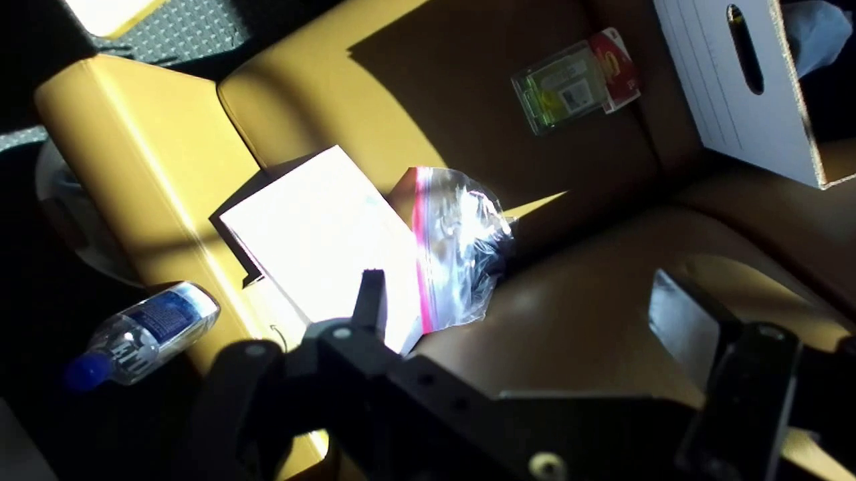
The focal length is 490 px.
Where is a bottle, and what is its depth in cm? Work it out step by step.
Position in the image: (161, 327)
Edges: (119, 311), (159, 368)
Apparent size = sqrt((159 - 119)^2 + (368 - 311)^2) = 70 px
True size: about 6.7 cm
Distance = focal length * true size / apparent size = 490 * 6.7 / 70 = 46.9 cm
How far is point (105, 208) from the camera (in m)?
0.585
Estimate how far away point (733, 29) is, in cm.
54.2
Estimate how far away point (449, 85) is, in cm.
73.1
